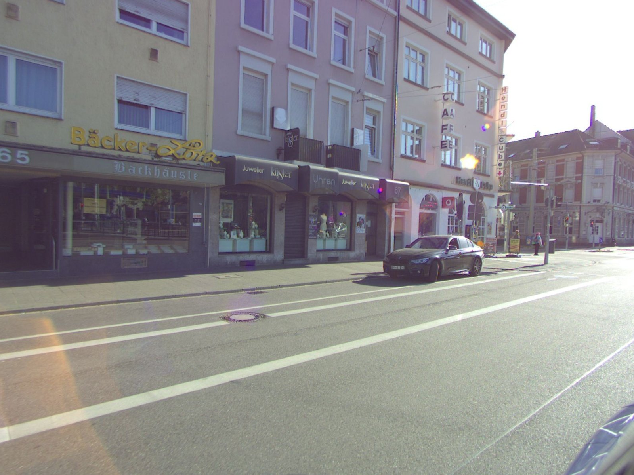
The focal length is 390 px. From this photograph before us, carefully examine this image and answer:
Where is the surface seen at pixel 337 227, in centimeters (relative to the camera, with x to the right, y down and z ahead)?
(91, -46, 1834)

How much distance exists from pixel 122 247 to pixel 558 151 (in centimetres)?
5522

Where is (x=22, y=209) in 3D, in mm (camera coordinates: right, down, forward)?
(-9542, -874, 12262)

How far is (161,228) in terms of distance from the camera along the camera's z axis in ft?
40.5

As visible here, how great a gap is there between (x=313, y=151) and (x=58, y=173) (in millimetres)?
8777

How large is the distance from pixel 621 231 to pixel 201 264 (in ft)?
182

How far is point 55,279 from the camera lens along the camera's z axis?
9626 mm

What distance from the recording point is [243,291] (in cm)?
973

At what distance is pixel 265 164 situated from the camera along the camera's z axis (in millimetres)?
13151

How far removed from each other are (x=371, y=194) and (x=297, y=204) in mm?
3456

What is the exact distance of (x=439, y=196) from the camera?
22782 millimetres

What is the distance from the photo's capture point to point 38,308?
7077 mm

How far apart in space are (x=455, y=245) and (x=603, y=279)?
4.89 metres

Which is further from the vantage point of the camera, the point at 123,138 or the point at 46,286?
the point at 123,138

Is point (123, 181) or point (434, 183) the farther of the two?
point (434, 183)

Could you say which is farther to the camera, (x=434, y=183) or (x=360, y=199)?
(x=434, y=183)

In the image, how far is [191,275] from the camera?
36.9ft

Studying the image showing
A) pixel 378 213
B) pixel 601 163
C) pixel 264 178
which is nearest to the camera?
pixel 264 178

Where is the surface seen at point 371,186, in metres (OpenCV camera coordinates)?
(2.33, -2.09, 16.90)

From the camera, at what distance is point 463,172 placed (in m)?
24.4

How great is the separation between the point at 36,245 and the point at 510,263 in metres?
18.8

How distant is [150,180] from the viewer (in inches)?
462

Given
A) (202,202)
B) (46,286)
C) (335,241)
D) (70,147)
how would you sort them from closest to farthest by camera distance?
(46,286) < (70,147) < (202,202) < (335,241)
